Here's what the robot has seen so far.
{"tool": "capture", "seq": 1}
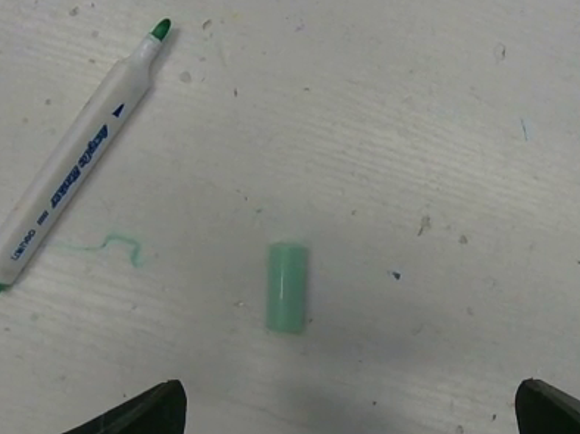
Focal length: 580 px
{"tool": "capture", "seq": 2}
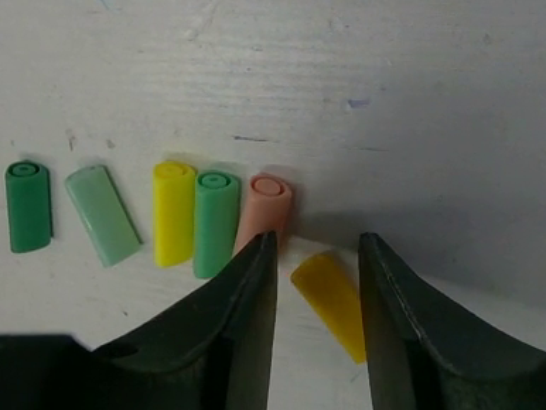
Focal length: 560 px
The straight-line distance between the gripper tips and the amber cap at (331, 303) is one inch.
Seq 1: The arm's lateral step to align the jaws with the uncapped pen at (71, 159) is four inches to the left.
